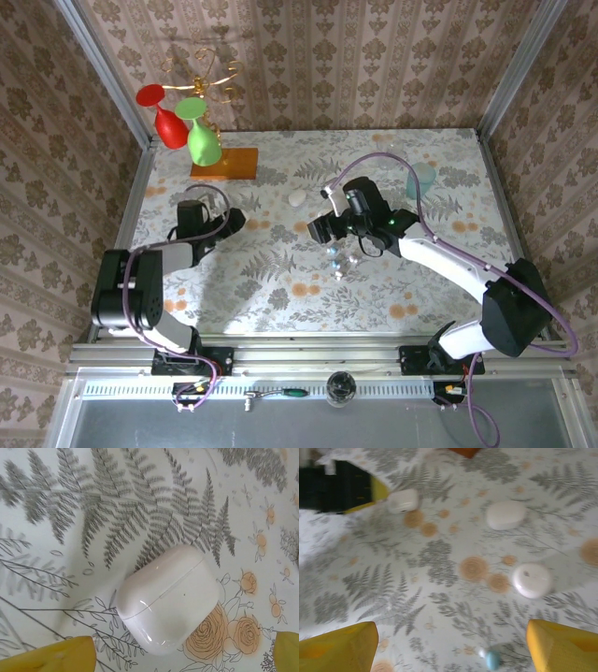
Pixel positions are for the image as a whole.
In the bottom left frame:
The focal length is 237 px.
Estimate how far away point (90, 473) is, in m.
0.13
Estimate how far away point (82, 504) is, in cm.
12.4
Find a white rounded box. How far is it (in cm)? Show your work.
Pixel: (168, 599)
Edge pixels: (146, 565), (193, 631)
Size in pixels = √((193 - 146)² + (631 - 565)²) = 81 px
Physical size ≈ 4.3 cm
Distance from the camera = focal length · physical size / size in pixels = 237 · 4.3 / 81 = 12.6 cm
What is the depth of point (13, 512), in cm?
10.5
